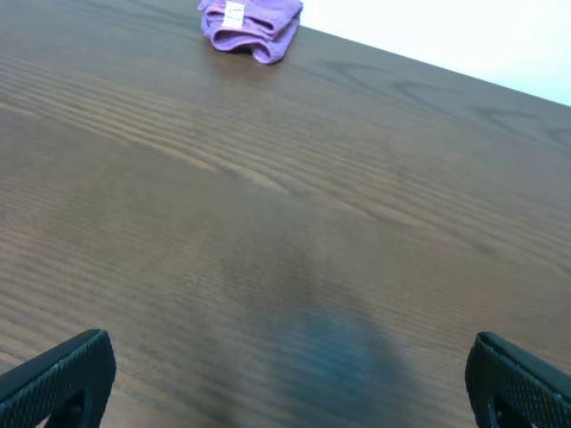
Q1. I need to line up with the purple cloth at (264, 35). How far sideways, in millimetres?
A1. It comes to 25mm left.

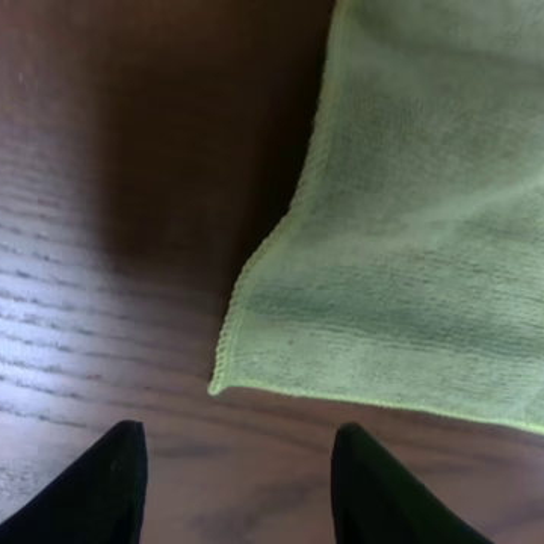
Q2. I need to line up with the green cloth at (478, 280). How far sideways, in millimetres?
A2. It comes to 85mm right.

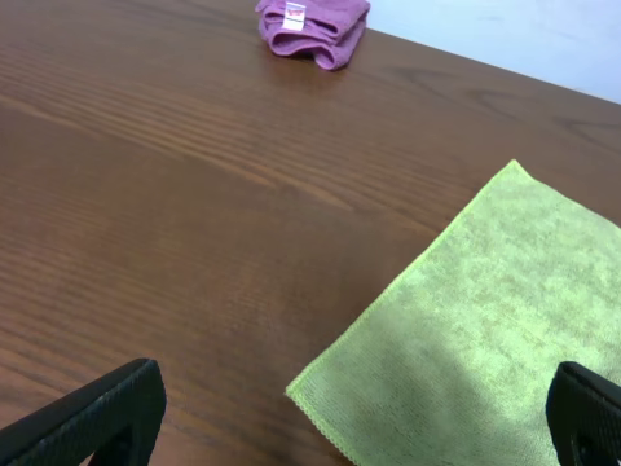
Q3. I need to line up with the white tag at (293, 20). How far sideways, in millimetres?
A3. It comes to 60mm left.

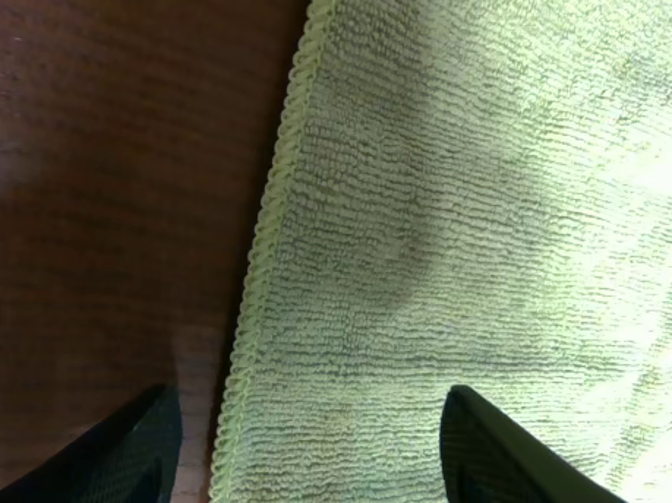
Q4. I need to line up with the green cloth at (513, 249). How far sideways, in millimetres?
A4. It comes to 61mm right.

